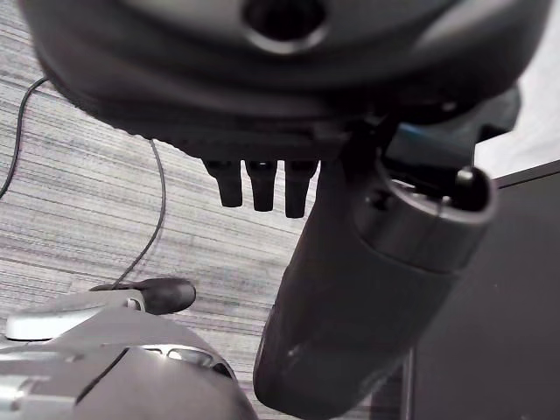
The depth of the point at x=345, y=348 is 6.9 cm.
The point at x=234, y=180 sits 12.0 cm from the camera.
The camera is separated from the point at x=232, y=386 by 11.2 cm.
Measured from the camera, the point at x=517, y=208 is 37.0 cm away.
